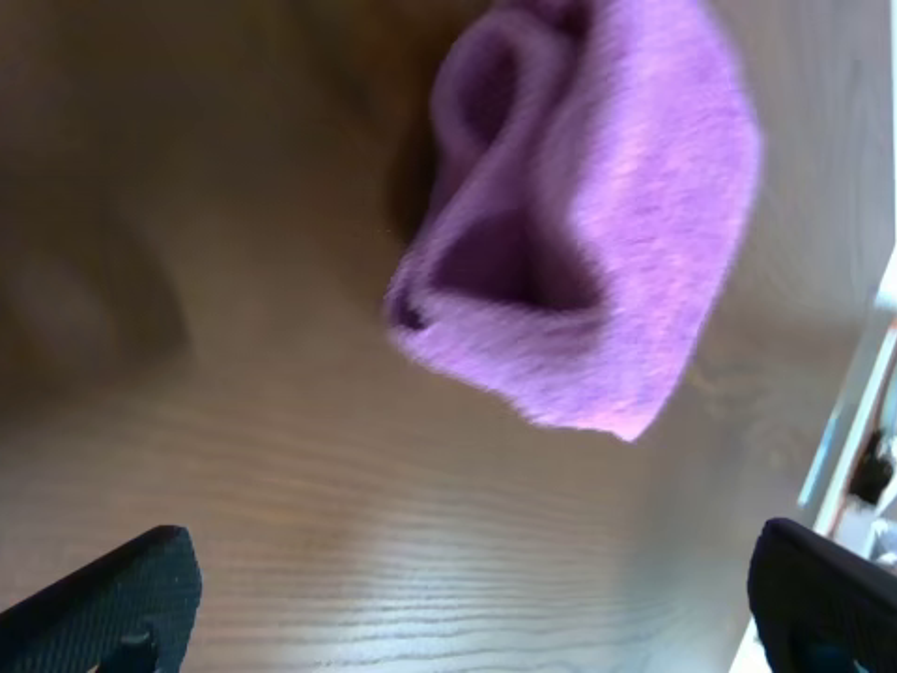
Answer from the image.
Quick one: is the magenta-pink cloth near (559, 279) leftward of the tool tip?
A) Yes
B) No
B
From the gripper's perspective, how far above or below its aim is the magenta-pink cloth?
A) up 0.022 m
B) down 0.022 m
A
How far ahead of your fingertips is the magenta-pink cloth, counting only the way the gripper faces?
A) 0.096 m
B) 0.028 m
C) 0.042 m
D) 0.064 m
D
